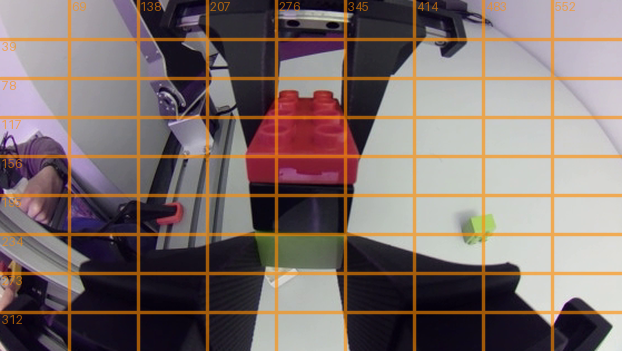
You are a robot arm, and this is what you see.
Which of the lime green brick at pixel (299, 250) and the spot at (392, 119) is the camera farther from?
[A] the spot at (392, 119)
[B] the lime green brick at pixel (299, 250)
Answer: [A]
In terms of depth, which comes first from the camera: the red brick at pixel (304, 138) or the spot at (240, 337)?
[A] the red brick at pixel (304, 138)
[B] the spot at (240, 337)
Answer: [B]
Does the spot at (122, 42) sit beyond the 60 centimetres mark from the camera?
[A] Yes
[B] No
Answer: [A]
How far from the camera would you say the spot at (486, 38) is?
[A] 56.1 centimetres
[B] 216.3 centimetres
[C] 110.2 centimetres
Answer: [A]
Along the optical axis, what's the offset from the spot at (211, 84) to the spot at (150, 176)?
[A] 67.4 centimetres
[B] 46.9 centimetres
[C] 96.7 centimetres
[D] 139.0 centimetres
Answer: [C]
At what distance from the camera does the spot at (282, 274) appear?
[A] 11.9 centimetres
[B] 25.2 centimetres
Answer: [B]
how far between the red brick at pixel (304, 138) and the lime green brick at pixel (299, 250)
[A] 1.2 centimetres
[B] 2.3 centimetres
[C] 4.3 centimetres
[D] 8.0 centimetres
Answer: [C]
